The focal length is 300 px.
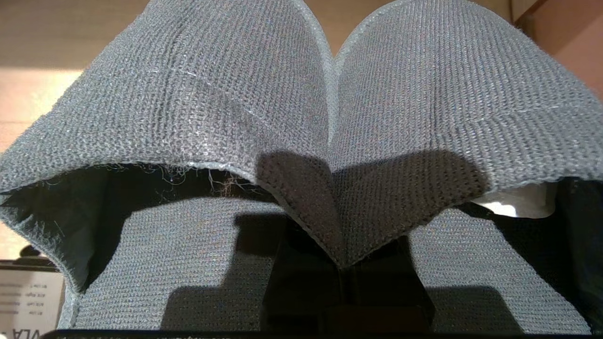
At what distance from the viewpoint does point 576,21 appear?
0.533 metres

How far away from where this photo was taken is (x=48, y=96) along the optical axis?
630 mm

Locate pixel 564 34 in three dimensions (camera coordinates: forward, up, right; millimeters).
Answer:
(557, 250, 485)

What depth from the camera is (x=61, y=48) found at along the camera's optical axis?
64.5cm

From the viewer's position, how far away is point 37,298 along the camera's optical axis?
341 millimetres

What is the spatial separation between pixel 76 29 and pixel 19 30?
0.395ft

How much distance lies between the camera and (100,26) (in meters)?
0.651

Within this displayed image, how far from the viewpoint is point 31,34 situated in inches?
25.56

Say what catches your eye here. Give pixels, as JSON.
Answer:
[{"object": "slippers", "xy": [212, 94]}]

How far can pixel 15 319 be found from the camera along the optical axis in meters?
0.339

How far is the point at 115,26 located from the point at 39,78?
7.59 inches

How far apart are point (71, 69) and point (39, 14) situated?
0.148 m

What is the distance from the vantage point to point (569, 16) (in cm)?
54.6

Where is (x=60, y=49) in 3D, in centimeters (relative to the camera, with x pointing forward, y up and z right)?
(64.4, 25.7, -52.1)
